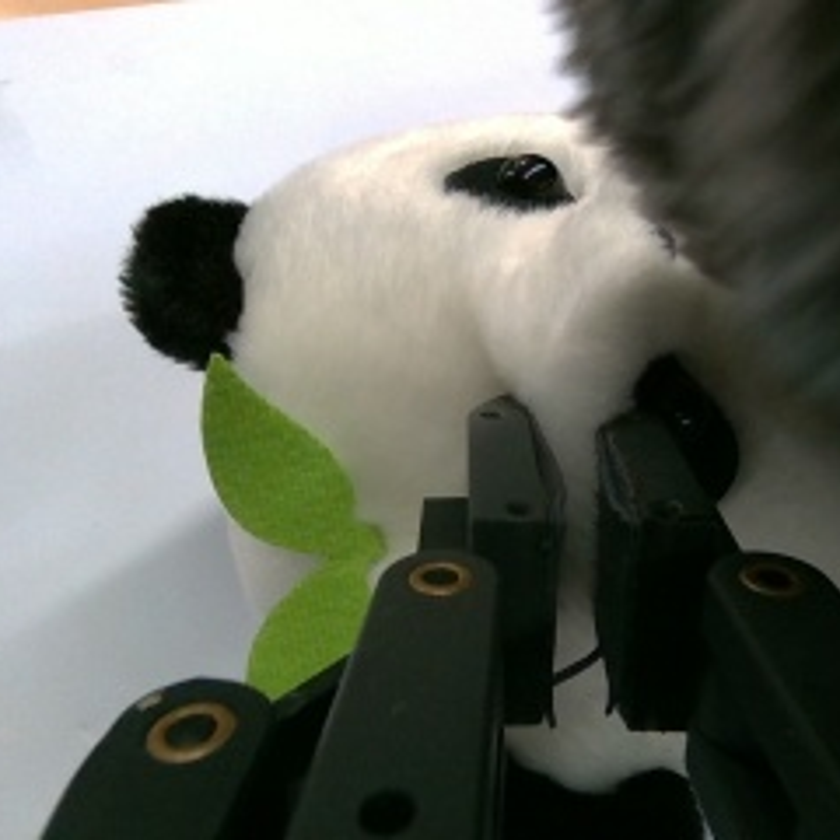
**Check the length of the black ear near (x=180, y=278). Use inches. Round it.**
1 inch

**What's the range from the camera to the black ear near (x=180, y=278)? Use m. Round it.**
0.12 metres

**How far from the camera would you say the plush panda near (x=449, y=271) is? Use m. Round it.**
0.11 metres

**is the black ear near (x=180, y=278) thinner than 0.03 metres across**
yes

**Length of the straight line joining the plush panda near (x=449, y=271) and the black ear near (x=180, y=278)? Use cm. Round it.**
4 centimetres

